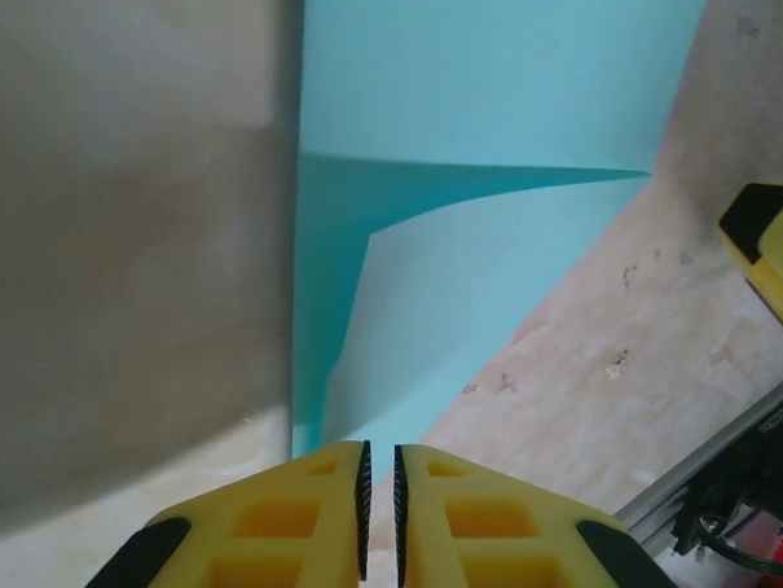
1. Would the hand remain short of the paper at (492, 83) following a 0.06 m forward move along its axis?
No
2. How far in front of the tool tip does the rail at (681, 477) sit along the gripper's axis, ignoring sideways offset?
14.8 cm
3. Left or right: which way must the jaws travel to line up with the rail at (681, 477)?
Right
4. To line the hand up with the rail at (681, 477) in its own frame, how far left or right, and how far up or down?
17.5 cm right and 16.1 cm down
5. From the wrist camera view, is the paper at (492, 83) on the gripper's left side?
No
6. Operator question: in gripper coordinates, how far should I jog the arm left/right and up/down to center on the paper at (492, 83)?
2.2 cm right and 6.3 cm up
